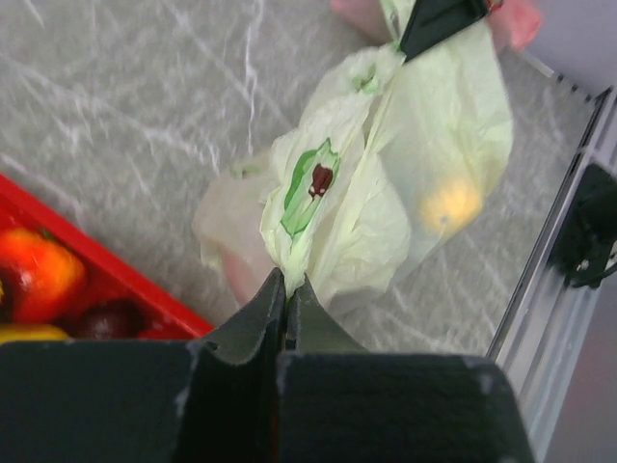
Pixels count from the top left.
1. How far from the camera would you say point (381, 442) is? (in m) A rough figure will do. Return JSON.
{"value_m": 0.03}
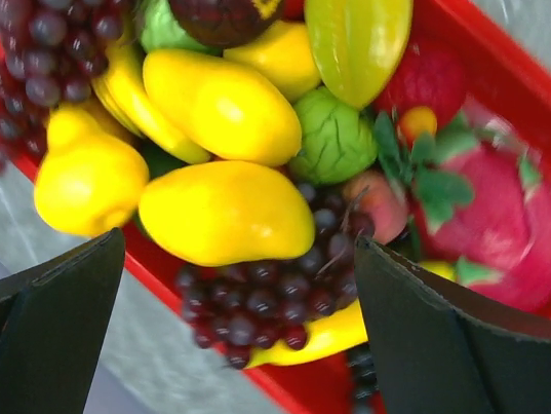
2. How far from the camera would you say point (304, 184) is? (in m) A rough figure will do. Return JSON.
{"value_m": 0.28}
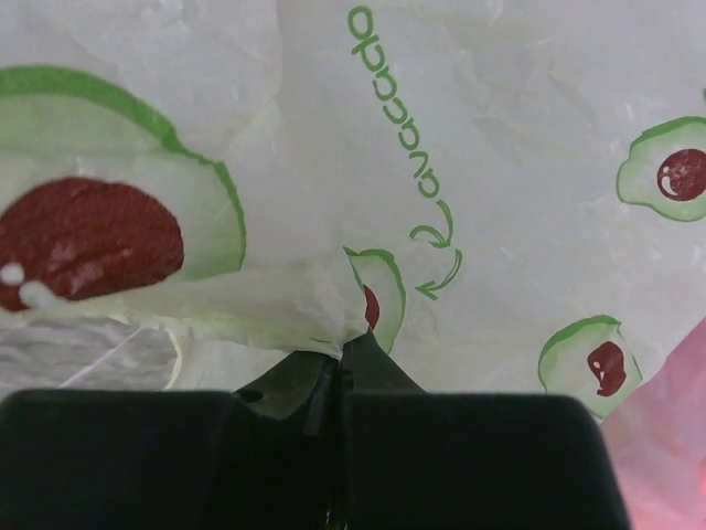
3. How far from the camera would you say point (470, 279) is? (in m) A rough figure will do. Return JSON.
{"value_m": 0.24}
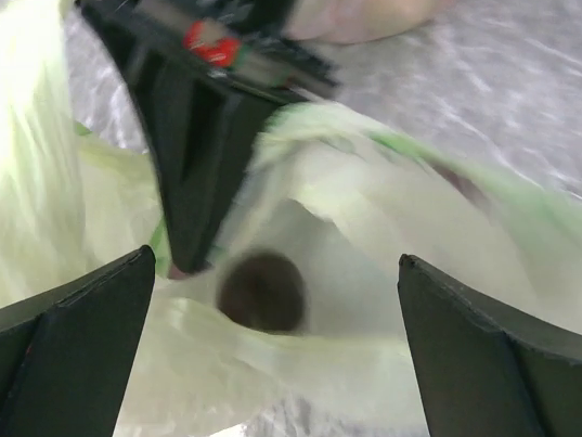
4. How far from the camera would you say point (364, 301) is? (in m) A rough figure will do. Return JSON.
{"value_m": 0.34}
